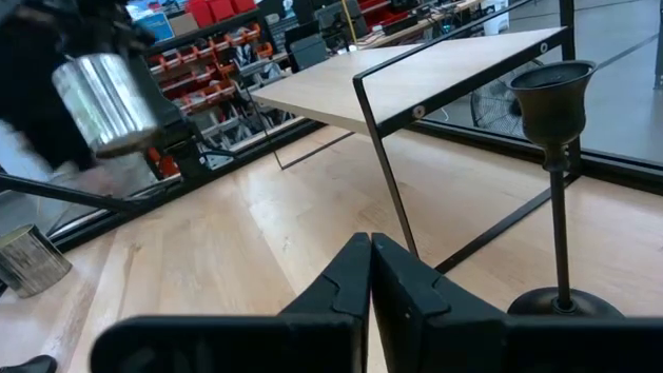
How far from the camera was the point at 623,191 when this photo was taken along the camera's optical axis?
30.7cm

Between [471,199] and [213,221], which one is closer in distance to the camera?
[471,199]

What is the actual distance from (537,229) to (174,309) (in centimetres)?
38.3

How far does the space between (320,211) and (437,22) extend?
9.707 feet

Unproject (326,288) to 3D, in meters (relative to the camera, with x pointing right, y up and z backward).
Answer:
(-0.001, -0.020, -0.068)

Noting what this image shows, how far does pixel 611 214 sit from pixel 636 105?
2.150 metres

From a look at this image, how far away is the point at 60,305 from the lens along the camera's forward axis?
0.478m

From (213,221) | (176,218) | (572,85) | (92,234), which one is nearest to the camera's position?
(572,85)

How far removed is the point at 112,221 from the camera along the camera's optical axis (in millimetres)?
678

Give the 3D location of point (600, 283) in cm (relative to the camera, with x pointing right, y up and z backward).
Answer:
(19.2, -7.0, -23.9)

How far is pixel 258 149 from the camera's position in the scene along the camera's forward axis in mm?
757

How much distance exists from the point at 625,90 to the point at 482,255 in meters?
2.449

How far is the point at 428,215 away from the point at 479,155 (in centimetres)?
13.5

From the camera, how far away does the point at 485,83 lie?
25.8 cm

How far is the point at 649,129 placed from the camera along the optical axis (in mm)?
1613

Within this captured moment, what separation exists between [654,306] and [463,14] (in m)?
3.503

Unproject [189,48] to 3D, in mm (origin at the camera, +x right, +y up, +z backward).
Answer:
(-960, 927, -2295)

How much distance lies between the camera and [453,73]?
273 millimetres

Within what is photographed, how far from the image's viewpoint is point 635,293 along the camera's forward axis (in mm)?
226

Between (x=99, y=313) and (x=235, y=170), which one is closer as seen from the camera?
(x=99, y=313)

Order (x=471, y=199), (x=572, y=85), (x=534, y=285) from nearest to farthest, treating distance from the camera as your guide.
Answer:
(x=572, y=85), (x=534, y=285), (x=471, y=199)

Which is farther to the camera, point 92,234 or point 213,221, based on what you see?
point 92,234

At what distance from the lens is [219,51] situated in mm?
2337
